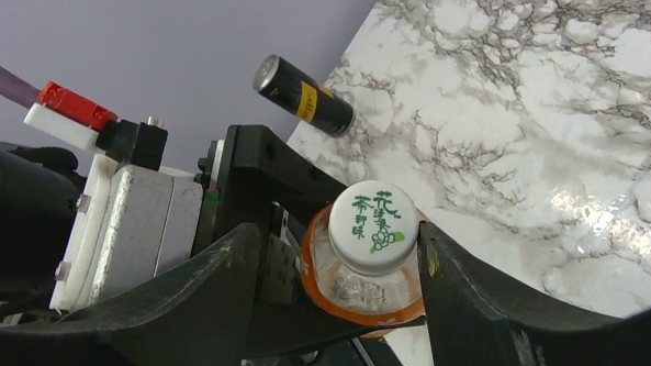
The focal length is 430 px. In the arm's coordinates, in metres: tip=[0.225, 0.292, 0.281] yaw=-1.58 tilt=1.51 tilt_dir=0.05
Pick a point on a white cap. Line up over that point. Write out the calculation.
White cap: pixel (374, 218)
Going straight down, the gripper lands at: (403, 264)
Error right in the picture ≈ 0.015 m, after correcting for the viewing angle (in raw pixels, the point is left of the landing spot)
Error up in the picture ≈ 0.001 m
Picture right, in the arm's axes = (cos(yaw), sin(yaw)) = (cos(-1.58), sin(-1.58)) = (-0.009, -1.000)
Picture up, in the arm's axes = (-sin(yaw), cos(yaw)) = (1.000, -0.009)
Move = error right × picture right + error up × picture up = 0.015 × (-0.009, -1.000) + 0.001 × (1.000, -0.009) = (0.001, -0.015) m
New position = tip + move = (0.225, 0.292) + (0.001, -0.015) = (0.226, 0.277) m
Distance to move = √(0.001² + (-0.015)²) = 0.015 m
Lined up already (within 0.02 m)? 0.015 < 0.02, so yes
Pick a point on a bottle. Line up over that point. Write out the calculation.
Bottle: pixel (359, 273)
Going straight down, the gripper lands at: (403, 264)
Error right in the picture ≈ 0.002 m
Error up in the picture ≈ -0.012 m
Picture right, in the arm's axes = (cos(yaw), sin(yaw)) = (cos(-1.58), sin(-1.58)) = (-0.009, -1.000)
Picture up, in the arm's axes = (-sin(yaw), cos(yaw)) = (1.000, -0.009)
Move = error right × picture right + error up × picture up = 0.002 × (-0.009, -1.000) + (-0.012) × (1.000, -0.009) = (-0.012, -0.002) m
New position = tip + move = (0.225, 0.292) + (-0.012, -0.002) = (0.213, 0.290) m
Distance to move = √((-0.012)² + (-0.002)²) = 0.012 m
Lined up already (within 0.02 m)? 0.012 < 0.02, so yes
